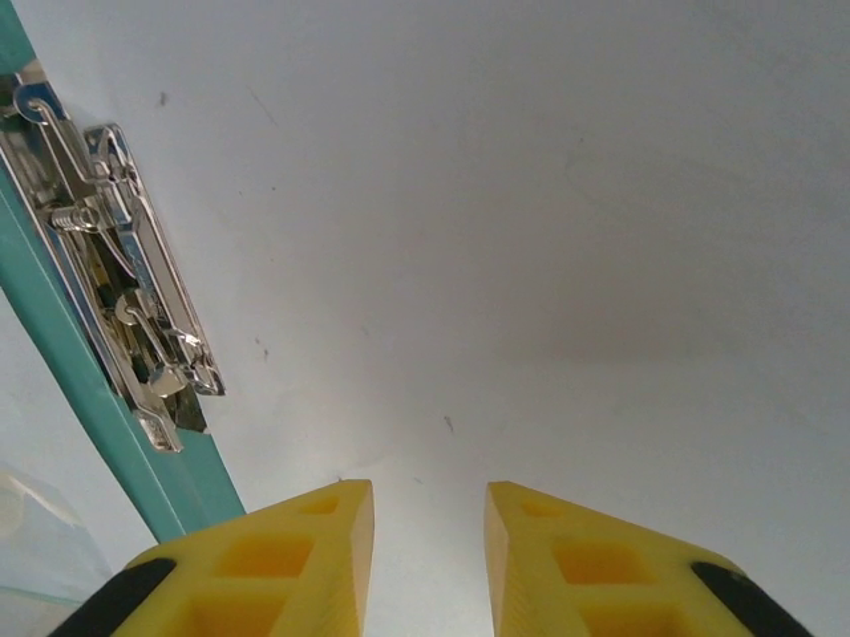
how should the end effector move to reach the metal clip @ (84,195), relative to itself
a) 3.1 in left; 1.7 in up; 2.0 in forward b) 3.1 in right; 1.7 in up; 2.0 in forward c) 3.1 in right; 1.7 in down; 2.0 in forward d) 3.1 in left; 1.7 in down; 2.0 in forward
Answer: a
